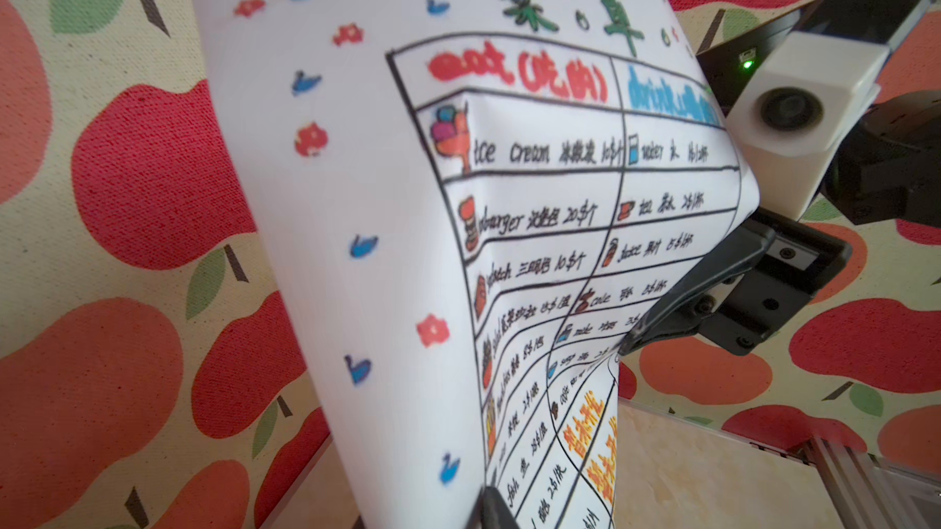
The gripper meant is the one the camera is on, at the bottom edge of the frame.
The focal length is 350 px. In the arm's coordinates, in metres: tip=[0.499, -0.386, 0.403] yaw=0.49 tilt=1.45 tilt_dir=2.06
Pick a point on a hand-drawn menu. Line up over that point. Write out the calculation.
Hand-drawn menu: at (485, 269)
Where the gripper would land: (436, 503)
Gap right in the picture ≈ 0.011 m
Gap up in the picture ≈ 0.019 m
Picture right, in the arm's axes = (cos(yaw), sin(yaw)) = (cos(0.49), sin(0.49)) = (0.882, 0.471)
Picture up, in the arm's axes = (-sin(yaw), cos(yaw)) = (-0.471, 0.882)
Move = gap right · picture right + gap up · picture up = 0.011 · (0.882, 0.471) + 0.019 · (-0.471, 0.882) = (0.001, 0.022) m
Goal = tip + move = (0.499, -0.386) + (0.001, 0.022) = (0.500, -0.364) m
Length of the move = √(0.001² + 0.022²) = 0.022 m
Lined up already (within 0.02 m)? 0.022 ≥ 0.02, so no
